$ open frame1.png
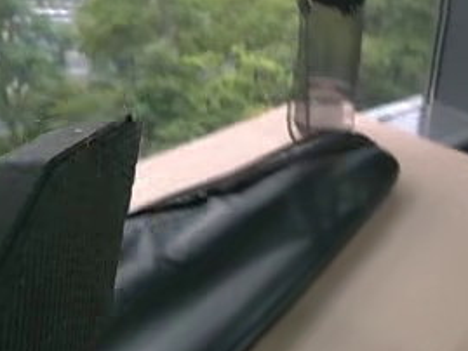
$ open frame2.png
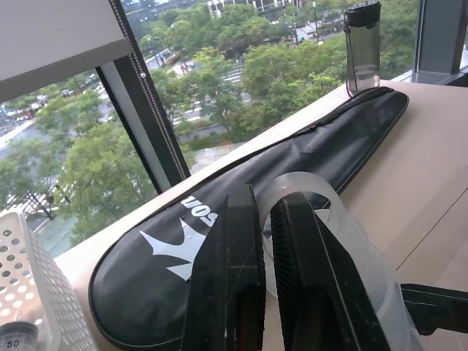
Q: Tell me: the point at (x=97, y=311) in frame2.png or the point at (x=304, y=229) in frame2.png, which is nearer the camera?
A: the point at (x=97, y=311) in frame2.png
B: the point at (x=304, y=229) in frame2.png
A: B
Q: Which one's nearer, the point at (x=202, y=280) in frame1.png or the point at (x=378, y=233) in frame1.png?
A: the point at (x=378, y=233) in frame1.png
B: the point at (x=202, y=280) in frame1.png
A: B
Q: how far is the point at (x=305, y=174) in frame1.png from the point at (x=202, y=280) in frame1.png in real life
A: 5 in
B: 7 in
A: B
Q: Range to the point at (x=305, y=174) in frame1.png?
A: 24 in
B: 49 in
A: A
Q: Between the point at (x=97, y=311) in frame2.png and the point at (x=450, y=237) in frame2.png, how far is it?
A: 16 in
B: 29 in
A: A
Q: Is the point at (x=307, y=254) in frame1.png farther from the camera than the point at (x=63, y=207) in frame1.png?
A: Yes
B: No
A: A
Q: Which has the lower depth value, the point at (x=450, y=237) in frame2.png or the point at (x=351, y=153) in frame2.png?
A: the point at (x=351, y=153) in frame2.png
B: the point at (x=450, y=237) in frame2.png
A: B
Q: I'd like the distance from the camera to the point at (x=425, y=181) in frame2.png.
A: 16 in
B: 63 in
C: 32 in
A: A
